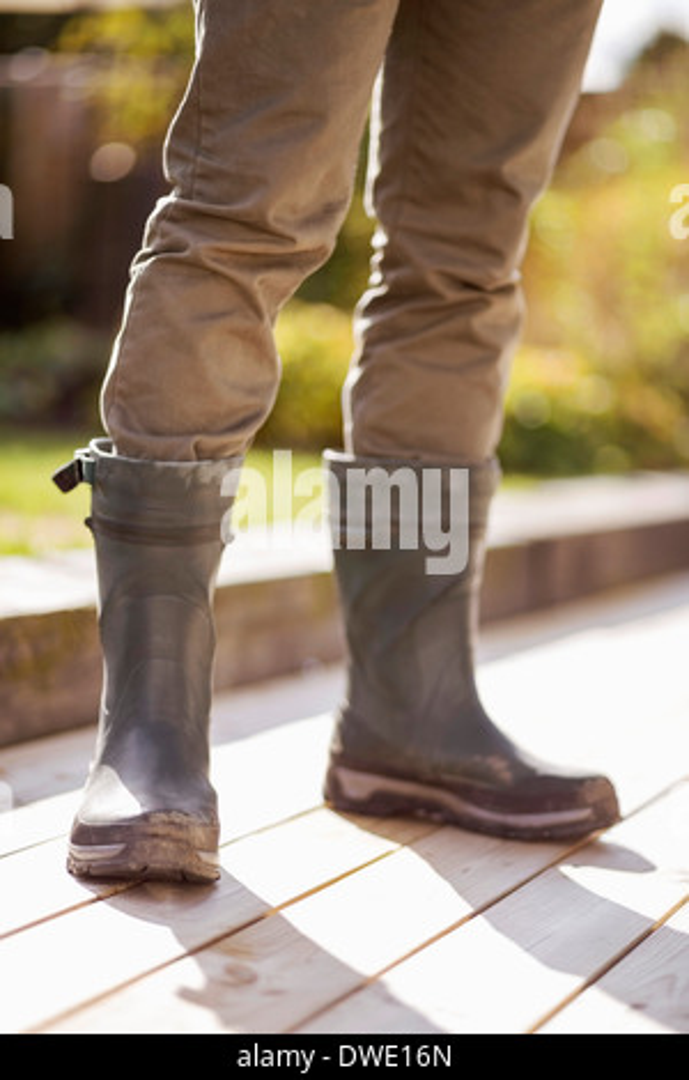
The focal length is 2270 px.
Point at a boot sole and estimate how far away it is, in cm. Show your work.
Location: (460, 807)
Edge pixels: (324, 789), (614, 823)
Apparent span = √((614 − 324)² + (823 − 789)²) = 292 px
Actual span ≈ 29.3 cm
Distance = focal length × actual span ÷ apparent span = 2270 × 29.3 ÷ 292 = 227.8 cm
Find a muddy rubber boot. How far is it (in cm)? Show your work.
Location: (152, 665)
Edge pixels: (148, 876), (157, 463)
Apparent span = √((157 − 148)² + (876 − 463)²) = 413 px
Actual span ≈ 37.3 cm
Distance = focal length × actual span ÷ apparent span = 2270 × 37.3 ÷ 413 = 205.0 cm
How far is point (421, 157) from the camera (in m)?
2.236
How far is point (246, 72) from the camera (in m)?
1.973
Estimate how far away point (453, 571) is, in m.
2.291
